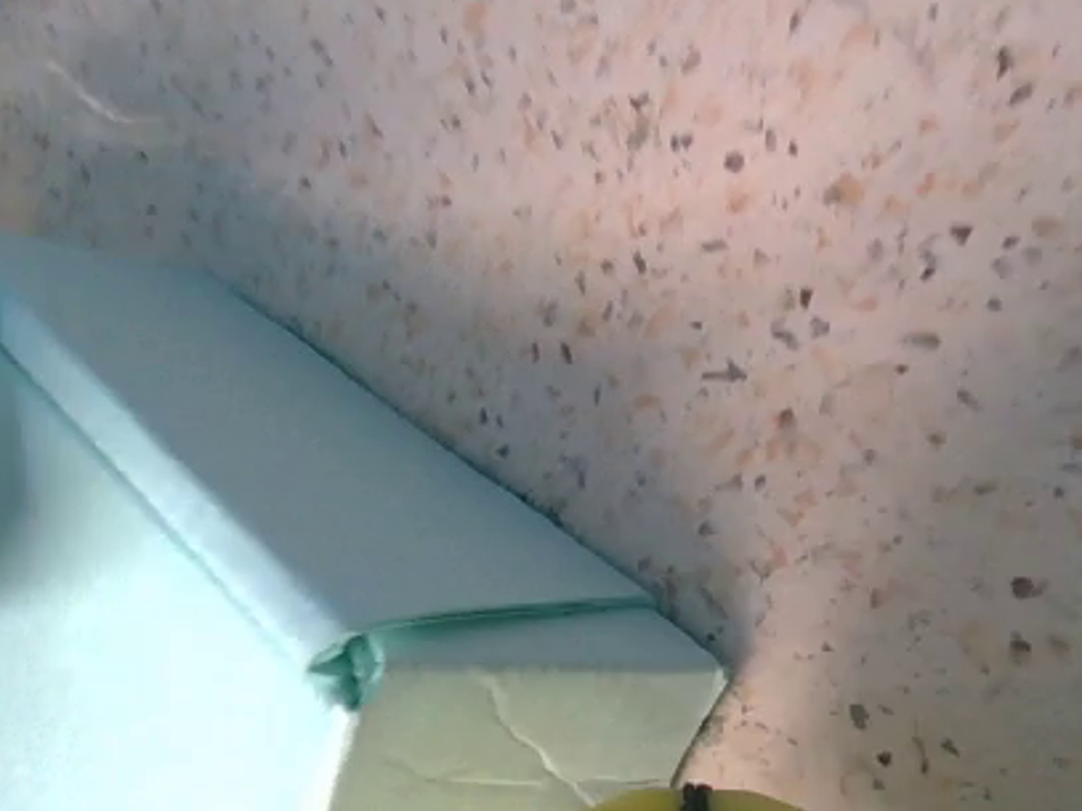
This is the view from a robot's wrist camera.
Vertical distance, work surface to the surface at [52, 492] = 4.2cm
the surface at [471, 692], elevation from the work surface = 3.3cm
